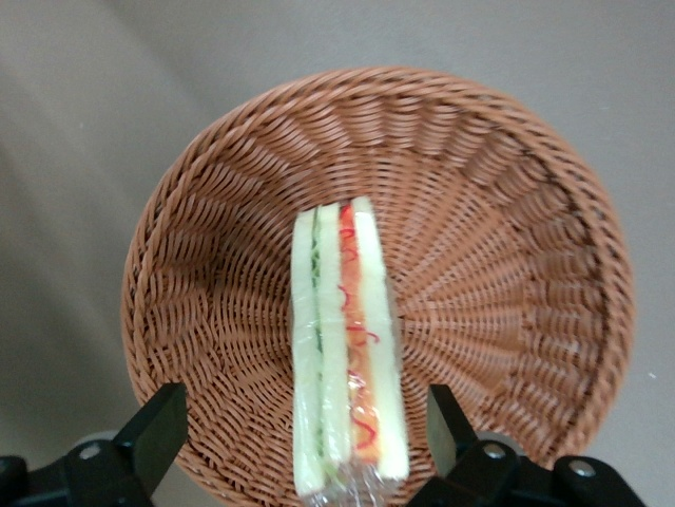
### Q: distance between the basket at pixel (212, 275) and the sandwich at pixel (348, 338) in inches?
Roughly 4.8 inches

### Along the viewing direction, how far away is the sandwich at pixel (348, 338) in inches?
Roughly 7.7 inches

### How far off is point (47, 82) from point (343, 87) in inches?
Roughly 7.7 inches

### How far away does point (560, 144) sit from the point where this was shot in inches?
Roughly 8.3 inches

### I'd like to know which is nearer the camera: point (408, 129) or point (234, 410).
Point (408, 129)

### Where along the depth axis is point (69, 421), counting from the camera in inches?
Roughly 12.2 inches

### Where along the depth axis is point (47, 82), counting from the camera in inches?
Roughly 10.2 inches

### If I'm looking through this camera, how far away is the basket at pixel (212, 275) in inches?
Roughly 10.7 inches

